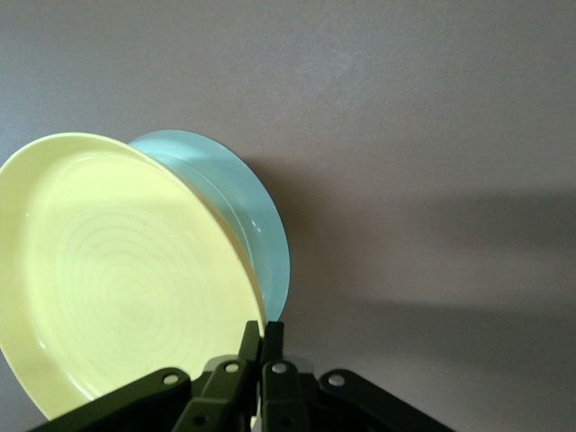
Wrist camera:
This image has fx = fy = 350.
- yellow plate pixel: (118, 280)
